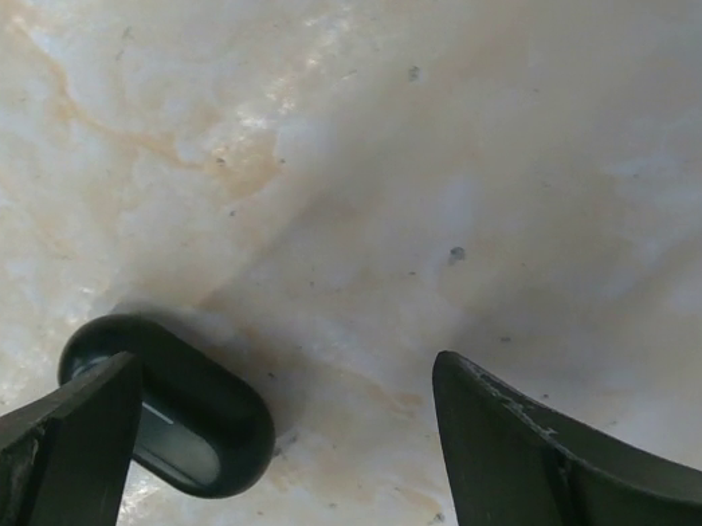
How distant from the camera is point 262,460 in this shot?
6.19 inches

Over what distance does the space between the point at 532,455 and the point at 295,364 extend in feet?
0.29

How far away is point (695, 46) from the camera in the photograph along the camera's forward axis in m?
0.12

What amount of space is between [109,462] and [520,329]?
0.10 m

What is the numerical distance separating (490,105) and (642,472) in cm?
8.4

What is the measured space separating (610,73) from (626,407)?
0.08 metres

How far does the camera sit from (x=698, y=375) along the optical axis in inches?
5.76

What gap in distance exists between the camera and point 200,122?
0.479 ft

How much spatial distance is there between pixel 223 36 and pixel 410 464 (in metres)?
0.13

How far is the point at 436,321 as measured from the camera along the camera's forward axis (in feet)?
0.50

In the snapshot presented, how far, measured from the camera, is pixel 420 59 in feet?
0.43

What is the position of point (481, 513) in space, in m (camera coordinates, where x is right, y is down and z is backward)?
(0.025, 0.048, -0.112)

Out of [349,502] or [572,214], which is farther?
[349,502]

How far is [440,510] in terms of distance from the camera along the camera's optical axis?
174mm

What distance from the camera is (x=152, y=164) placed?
0.15 metres

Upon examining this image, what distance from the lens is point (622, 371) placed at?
149mm

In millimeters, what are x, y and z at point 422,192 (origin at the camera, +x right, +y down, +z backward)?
(17, -17, -143)

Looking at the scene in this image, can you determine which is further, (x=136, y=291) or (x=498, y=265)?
(x=136, y=291)

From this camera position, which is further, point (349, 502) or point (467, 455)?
point (349, 502)

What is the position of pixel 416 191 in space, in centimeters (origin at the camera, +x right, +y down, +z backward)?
(1.6, -1.7, -14.3)

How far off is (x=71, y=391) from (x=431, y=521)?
0.12 meters

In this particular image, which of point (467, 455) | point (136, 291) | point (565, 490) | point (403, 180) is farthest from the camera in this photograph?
point (136, 291)

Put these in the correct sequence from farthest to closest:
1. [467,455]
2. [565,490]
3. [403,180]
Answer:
1. [403,180]
2. [467,455]
3. [565,490]
